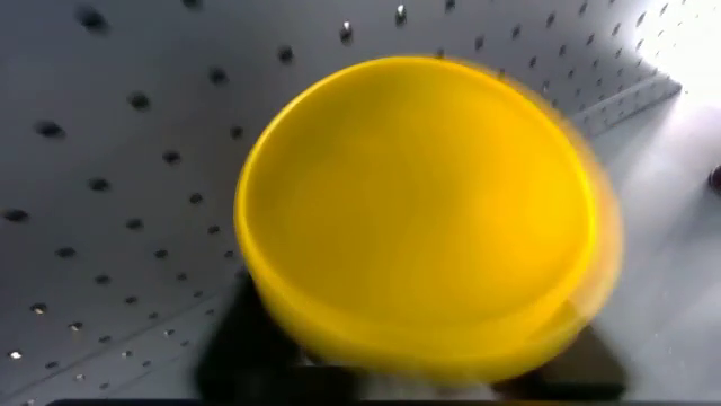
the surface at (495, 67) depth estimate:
9.1 inches.
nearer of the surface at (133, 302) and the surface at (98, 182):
The surface at (98, 182).
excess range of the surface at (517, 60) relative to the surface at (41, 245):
3.2 inches.
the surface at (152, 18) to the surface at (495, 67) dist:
7.4 inches.
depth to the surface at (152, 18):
5.2 inches.
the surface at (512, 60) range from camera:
9.4 inches.
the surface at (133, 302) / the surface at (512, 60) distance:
10.7 inches.
